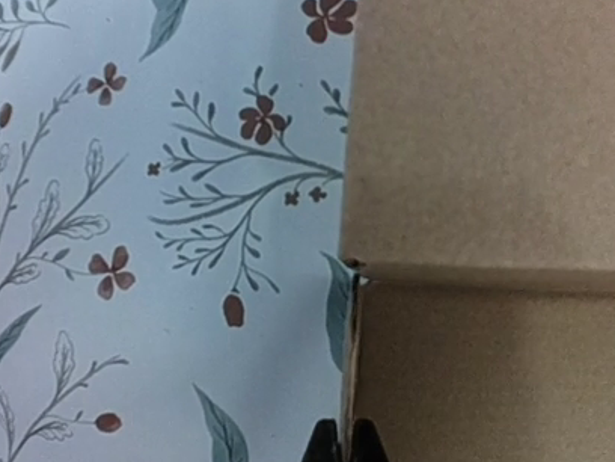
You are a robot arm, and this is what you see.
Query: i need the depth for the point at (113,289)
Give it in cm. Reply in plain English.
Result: Roughly 13.4 centimeters.
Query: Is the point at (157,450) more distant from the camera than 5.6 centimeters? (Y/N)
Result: Y
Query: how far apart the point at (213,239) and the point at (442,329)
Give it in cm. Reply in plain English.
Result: Looks like 6.2 centimeters.
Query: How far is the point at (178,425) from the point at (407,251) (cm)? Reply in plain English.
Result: It comes to 7.7 centimeters.
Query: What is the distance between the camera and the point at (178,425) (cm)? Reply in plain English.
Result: About 12.8 centimeters.
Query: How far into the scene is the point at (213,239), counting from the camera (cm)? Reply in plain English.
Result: 13.2 centimeters or so.
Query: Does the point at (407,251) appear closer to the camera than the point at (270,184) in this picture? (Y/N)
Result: Y
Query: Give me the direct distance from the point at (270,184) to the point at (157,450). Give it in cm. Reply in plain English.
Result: About 7.9 centimeters, straight-line.
